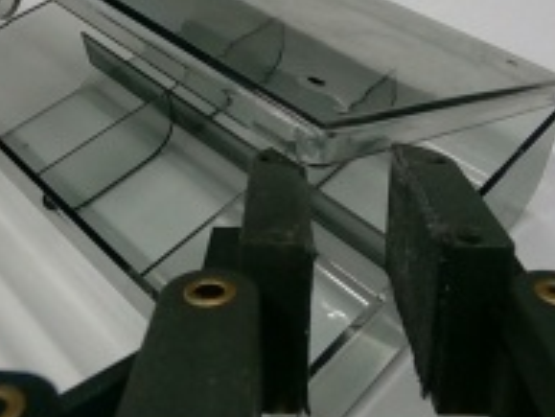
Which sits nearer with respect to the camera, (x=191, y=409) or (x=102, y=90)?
(x=191, y=409)

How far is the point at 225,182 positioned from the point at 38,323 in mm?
78

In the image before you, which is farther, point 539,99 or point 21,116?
point 21,116

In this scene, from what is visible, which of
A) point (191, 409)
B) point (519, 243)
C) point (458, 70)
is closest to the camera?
point (191, 409)

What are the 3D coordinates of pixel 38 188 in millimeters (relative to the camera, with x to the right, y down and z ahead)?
(-67, -6, 178)

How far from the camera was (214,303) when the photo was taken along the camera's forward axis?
6.9cm

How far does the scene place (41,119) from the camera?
0.862 ft

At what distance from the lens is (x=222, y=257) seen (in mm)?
85

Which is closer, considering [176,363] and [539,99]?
[176,363]

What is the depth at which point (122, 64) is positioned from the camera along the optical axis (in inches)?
9.60

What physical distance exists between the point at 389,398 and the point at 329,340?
24 mm

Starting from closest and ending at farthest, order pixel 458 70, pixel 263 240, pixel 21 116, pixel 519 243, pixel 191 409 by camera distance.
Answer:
pixel 191 409
pixel 263 240
pixel 458 70
pixel 519 243
pixel 21 116

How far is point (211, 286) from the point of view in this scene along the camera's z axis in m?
0.072

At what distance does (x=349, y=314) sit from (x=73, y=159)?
4.16 inches

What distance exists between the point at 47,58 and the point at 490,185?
0.600ft

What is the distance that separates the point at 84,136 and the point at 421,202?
19.8 cm

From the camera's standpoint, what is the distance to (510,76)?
0.175 m

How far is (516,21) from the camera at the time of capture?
11.03 inches

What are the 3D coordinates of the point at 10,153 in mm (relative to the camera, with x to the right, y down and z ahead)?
(-80, -17, 187)

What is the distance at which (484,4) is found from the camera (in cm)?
29.1

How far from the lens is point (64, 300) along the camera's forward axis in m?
0.207

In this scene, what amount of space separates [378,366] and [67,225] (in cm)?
9.5

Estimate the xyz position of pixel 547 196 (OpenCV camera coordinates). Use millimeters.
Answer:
(94, -4, 215)
